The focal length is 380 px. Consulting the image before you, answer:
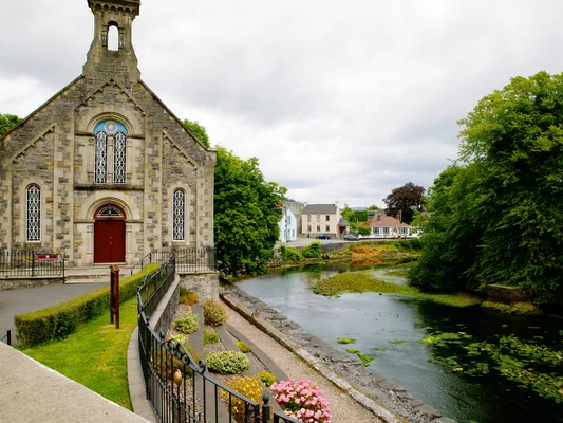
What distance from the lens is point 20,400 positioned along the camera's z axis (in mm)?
3784

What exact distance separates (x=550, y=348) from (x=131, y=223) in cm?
2191

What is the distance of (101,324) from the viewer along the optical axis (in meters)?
10.6

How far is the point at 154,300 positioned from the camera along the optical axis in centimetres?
1128

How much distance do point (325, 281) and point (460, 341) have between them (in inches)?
710

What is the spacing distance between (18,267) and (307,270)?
3358 cm

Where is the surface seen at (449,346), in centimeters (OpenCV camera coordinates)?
(763, 612, 1712)

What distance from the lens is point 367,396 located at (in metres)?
11.3

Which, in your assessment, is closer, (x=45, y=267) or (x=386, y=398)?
(x=386, y=398)

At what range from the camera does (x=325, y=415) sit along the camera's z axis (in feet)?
27.4

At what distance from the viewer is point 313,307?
85.2 feet

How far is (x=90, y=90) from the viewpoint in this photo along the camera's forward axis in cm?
2186

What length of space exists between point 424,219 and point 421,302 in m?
12.2

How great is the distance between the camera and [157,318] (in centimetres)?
1021

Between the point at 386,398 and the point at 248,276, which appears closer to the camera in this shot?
the point at 386,398

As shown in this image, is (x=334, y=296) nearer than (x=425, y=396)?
No

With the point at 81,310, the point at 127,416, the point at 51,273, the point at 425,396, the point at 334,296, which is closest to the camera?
the point at 127,416

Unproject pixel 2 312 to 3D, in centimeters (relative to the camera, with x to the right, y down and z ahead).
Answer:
(-904, 327, 1254)

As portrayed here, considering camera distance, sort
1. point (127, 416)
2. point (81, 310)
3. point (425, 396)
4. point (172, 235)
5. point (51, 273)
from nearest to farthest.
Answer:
point (127, 416), point (81, 310), point (425, 396), point (51, 273), point (172, 235)

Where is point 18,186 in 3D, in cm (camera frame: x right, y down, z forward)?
(-1403, -132, 2061)

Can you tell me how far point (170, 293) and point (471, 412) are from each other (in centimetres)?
1089

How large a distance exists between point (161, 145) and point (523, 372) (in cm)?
2092

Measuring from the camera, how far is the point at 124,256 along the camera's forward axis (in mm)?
22163
